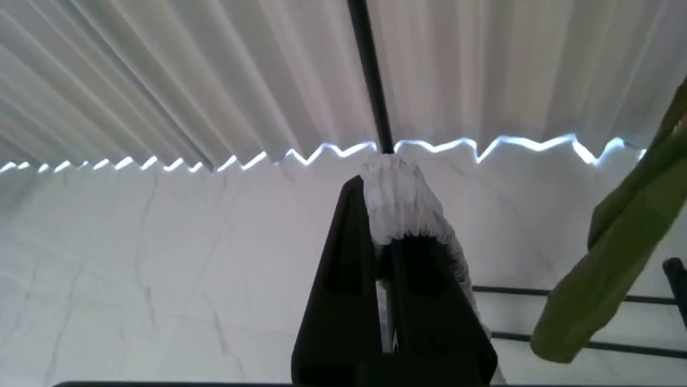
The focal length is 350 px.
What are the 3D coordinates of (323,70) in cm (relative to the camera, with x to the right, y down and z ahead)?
(-6.4, -47.1, 131.8)

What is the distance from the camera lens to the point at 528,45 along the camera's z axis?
1.076 meters

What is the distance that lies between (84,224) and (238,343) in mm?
1258

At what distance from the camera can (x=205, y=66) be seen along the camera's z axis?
1337mm

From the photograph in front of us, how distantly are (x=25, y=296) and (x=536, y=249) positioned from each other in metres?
2.280

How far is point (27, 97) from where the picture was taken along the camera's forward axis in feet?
5.720

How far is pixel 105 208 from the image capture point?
6.270ft

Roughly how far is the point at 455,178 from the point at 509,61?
0.478 metres

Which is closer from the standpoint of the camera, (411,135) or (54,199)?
(411,135)

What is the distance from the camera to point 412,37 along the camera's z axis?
1.148 metres

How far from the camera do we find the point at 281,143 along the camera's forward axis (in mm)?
1686

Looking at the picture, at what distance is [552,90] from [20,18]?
6.629 feet

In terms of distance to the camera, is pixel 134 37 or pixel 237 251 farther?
pixel 237 251

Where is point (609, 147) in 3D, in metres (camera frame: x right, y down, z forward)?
(1.018, -0.178, 1.304)

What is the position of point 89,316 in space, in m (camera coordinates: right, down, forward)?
(-1.095, 0.531, 1.503)

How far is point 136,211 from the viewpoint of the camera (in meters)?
1.829

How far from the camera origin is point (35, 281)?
171.9 cm

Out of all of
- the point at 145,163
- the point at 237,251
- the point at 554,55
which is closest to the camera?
the point at 554,55

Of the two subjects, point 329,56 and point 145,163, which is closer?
point 329,56

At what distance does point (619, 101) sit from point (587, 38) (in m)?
0.278

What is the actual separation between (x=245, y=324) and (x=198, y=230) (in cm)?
56.0

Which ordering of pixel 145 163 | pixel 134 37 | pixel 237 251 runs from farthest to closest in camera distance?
pixel 145 163 > pixel 237 251 > pixel 134 37

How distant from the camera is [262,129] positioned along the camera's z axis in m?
1.606
